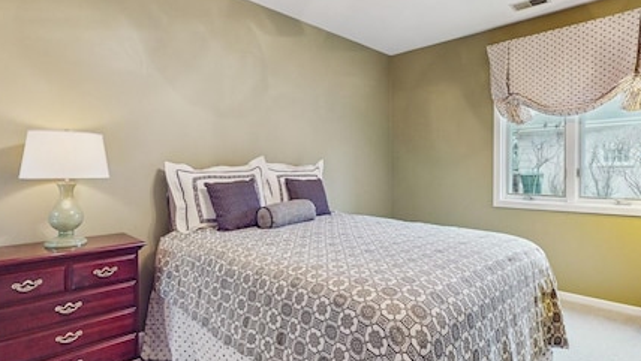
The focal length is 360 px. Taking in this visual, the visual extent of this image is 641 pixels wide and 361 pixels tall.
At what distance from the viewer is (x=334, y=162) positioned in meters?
3.85

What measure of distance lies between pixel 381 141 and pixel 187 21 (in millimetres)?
2506

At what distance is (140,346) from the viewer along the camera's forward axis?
2357 millimetres

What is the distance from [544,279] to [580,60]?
6.87 ft

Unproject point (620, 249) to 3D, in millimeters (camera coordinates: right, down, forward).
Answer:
(2492, 567, 2839)

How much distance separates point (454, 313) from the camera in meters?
1.24

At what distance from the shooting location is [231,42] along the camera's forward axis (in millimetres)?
2966

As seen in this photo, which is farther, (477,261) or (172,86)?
(172,86)

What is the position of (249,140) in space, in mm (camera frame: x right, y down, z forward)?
(-603, -356, 3130)

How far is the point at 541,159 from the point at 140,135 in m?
3.51

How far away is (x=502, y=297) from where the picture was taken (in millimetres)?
1526

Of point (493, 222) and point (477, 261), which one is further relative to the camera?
point (493, 222)

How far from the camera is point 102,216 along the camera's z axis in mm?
2393

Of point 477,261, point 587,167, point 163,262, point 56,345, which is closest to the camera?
point 477,261

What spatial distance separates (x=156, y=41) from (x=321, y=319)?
2294mm

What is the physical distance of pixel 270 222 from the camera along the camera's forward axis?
7.99ft

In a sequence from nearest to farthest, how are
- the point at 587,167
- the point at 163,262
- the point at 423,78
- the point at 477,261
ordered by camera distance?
the point at 477,261 < the point at 163,262 < the point at 587,167 < the point at 423,78

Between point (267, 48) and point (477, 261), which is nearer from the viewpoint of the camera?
point (477, 261)

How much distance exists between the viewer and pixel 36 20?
2135 millimetres

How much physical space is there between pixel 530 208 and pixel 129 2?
12.3 ft

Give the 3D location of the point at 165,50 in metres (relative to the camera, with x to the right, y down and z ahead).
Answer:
(-1.11, -0.95, 2.63)

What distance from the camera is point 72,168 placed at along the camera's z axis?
6.23 feet

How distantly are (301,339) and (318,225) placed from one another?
3.97 ft
